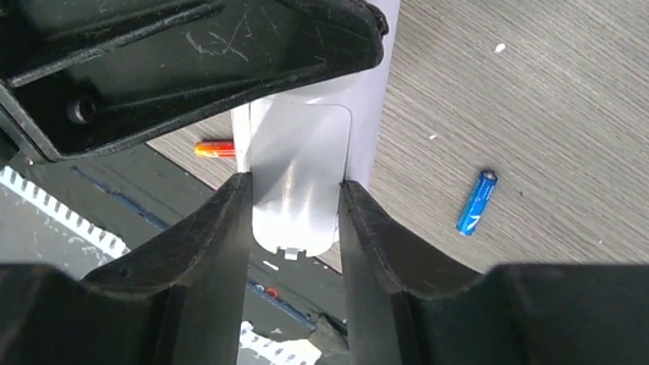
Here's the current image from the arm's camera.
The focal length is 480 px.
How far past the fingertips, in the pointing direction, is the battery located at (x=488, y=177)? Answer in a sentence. The remaining forward travel before the fingers are even with the battery located at (x=488, y=177) is 7.0 cm.
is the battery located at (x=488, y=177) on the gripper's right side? Yep
